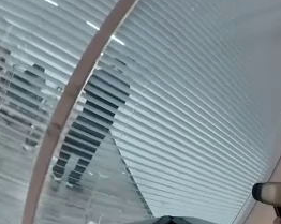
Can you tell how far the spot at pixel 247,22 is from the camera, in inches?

21.6 inches

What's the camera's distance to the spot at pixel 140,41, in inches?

17.6 inches

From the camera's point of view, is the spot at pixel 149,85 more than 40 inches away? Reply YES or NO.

NO

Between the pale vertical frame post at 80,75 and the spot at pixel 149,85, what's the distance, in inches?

7.3 inches

